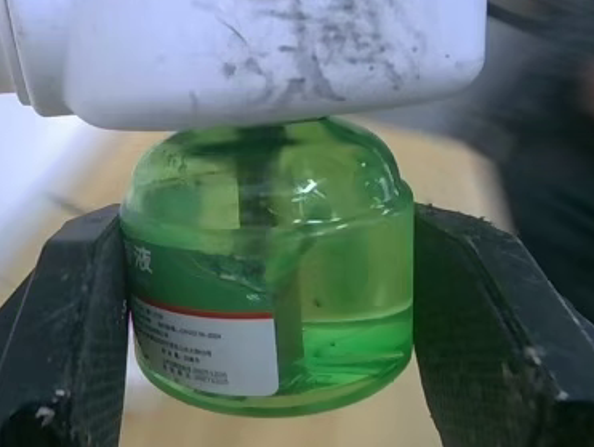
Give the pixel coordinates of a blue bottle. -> The camera can't see the blue bottle from here.
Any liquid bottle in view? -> Yes
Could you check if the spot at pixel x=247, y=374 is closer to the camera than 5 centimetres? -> No
